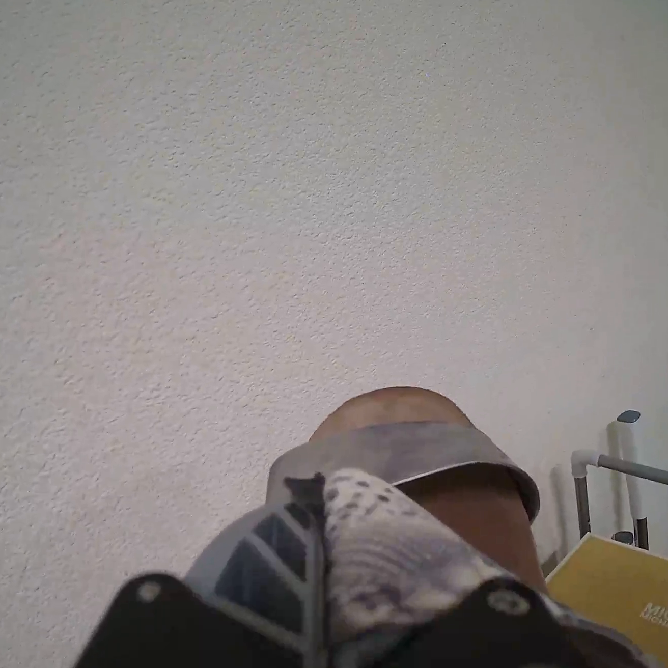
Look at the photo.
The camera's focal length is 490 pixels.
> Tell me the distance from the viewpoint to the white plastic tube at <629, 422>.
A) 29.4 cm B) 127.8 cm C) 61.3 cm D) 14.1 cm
C) 61.3 cm
